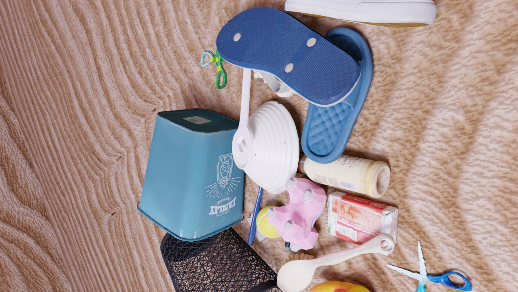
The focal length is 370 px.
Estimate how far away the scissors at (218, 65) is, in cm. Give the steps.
Opposite edges: (204, 52), (226, 85)
Actual size parallel to the image plane ≈ 8.6 cm
Size in the image = √((226 - 204)² + (85 - 52)²) = 40 px
Distance = focal length · actual size / size in the image = 370 · 8.6 / 40 = 79.5 cm
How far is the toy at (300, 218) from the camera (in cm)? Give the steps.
Opposite edges: (296, 177), (296, 251)
Actual size parallel to the image plane ≈ 13.1 cm
Size in the image = 251 - 177 = 74 px
Distance = focal length · actual size / size in the image = 370 · 13.1 / 74 = 65.5 cm
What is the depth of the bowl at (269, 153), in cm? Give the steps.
Opposite edges: (271, 101), (271, 193)
Actual size parallel to the image plane ≈ 17.3 cm
Size in the image = 193 - 101 = 92 px
Distance = focal length · actual size / size in the image = 370 · 17.3 / 92 = 69.6 cm
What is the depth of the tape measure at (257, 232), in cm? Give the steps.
Opposite edges: (246, 218), (262, 240)
Actual size parallel to the image plane ≈ 6.1 cm
Size in the image = √((262 - 246)² + (240 - 218)²) = 27 px
Distance = focal length · actual size / size in the image = 370 · 6.1 / 27 = 83.6 cm
